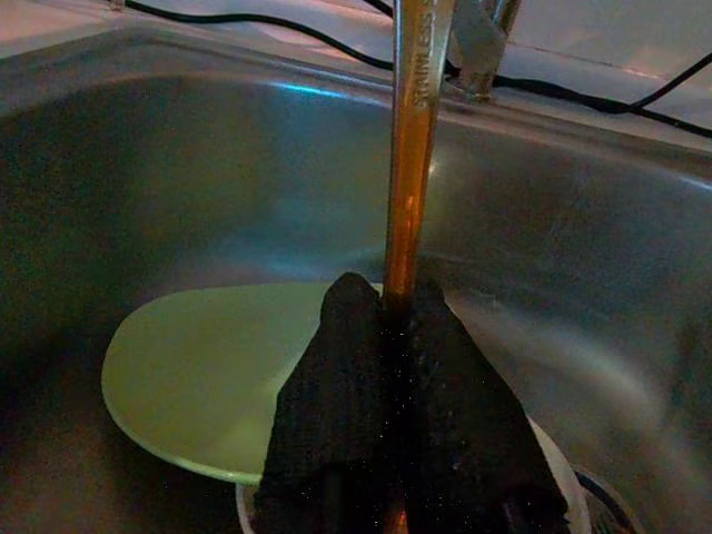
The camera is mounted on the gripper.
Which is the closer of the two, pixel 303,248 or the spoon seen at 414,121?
the spoon seen at 414,121
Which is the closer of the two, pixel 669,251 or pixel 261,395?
pixel 261,395
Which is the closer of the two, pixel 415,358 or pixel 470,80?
pixel 415,358
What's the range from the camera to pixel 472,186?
33.5 centimeters
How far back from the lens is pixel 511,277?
36.7 centimeters
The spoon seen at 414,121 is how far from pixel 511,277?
31.6 centimeters
